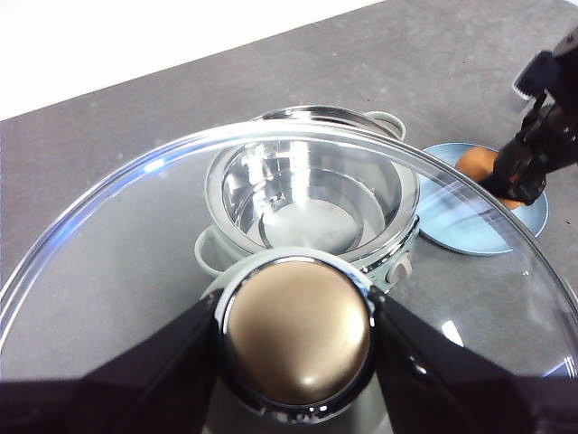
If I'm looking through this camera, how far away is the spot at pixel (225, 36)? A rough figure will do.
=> Close to 84 cm.
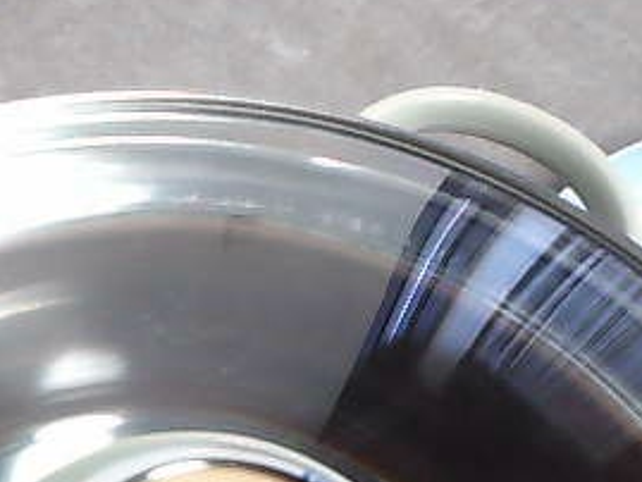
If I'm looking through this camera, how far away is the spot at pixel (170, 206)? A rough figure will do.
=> Close to 22 cm.
